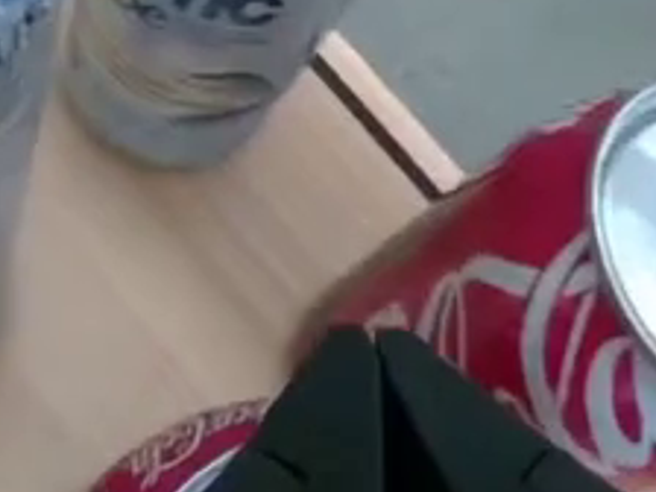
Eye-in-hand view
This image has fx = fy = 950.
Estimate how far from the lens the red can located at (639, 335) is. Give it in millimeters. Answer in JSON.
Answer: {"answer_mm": 132}
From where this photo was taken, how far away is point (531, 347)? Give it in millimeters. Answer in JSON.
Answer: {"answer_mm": 141}
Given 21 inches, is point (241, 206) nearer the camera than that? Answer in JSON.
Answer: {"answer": true}
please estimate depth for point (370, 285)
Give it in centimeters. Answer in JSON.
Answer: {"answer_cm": 19.7}
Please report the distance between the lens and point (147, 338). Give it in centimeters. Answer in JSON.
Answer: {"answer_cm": 22.7}
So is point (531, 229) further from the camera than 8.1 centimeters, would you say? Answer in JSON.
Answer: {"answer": true}
